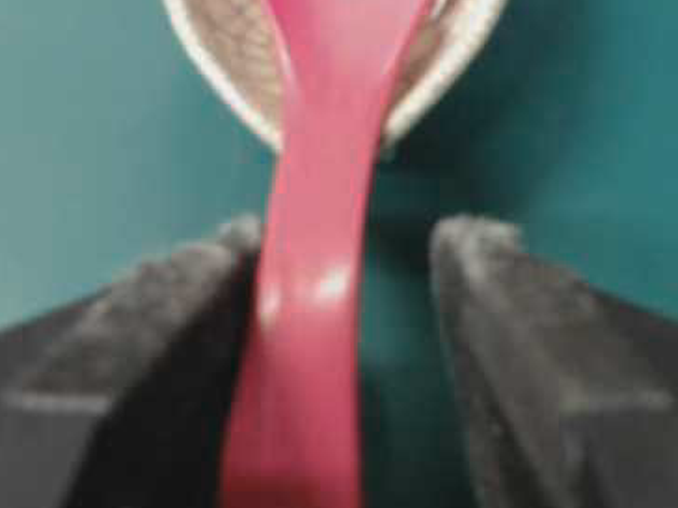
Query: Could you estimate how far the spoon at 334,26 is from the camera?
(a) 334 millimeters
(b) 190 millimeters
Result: (b) 190 millimeters
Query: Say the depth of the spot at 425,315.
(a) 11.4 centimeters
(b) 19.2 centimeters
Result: (b) 19.2 centimeters
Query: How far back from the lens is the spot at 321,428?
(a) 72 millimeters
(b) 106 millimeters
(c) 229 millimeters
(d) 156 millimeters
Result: (d) 156 millimeters
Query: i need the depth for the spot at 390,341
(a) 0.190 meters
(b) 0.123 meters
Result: (a) 0.190 meters
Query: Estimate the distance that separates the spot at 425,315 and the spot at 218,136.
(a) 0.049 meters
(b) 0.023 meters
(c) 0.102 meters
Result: (a) 0.049 meters
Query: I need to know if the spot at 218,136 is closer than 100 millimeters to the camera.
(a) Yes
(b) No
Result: (b) No
